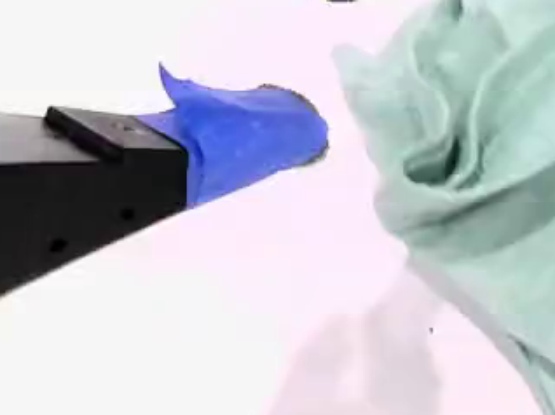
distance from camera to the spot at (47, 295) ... 30.0 centimeters
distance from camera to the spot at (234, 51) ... 27.3 centimeters
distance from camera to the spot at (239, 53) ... 27.1 centimeters
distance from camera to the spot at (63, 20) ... 35.2 centimeters
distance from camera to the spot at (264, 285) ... 23.3 centimeters
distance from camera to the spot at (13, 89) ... 36.0 centimeters
